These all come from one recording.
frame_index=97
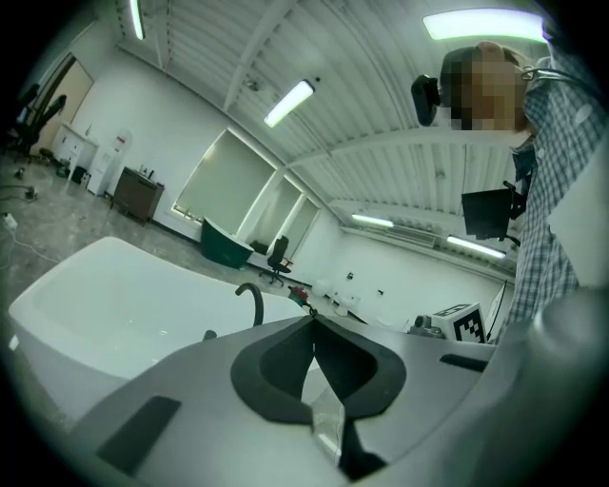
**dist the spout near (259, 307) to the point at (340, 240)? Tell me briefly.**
About 5.42 m apart.

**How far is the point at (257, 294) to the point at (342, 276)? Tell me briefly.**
roughly 4.89 m

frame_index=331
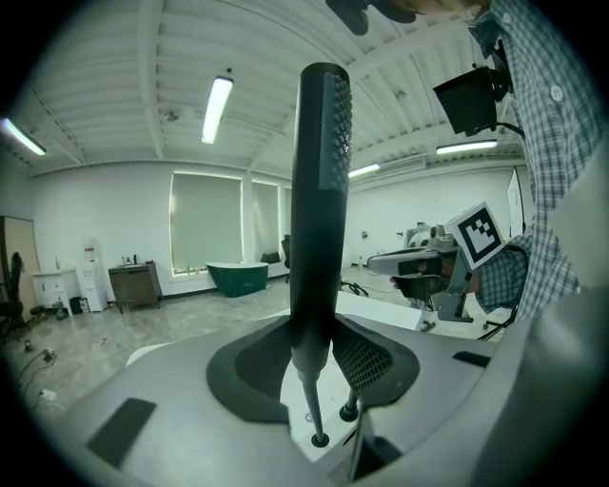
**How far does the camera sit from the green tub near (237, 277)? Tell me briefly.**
2.57 m from the camera.

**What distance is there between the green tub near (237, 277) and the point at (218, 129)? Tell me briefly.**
Best guess: 2.73 m.

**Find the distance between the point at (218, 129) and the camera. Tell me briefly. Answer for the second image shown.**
1.86 m from the camera.

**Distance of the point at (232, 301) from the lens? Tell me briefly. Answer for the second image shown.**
Somewhere near 2.45 m.

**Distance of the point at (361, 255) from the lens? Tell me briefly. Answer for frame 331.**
Maybe 4.85 m.

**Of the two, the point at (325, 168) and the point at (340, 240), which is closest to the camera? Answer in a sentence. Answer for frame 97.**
The point at (325, 168) sits closer.

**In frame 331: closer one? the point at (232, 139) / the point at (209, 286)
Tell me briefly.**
Going with the point at (232, 139).

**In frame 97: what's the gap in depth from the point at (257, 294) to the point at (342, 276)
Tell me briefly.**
Something like 4.56 m.

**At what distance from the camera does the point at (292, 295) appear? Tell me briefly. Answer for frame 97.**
Maybe 2.43 m.

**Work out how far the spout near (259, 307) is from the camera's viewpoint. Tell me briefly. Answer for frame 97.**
About 0.38 m from the camera.

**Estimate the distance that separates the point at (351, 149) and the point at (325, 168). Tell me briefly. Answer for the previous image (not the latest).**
Just about 1.18 m.

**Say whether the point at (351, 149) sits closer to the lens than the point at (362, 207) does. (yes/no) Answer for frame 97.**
Yes.

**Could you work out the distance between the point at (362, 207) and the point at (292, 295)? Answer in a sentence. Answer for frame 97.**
It comes to 2.71 m.

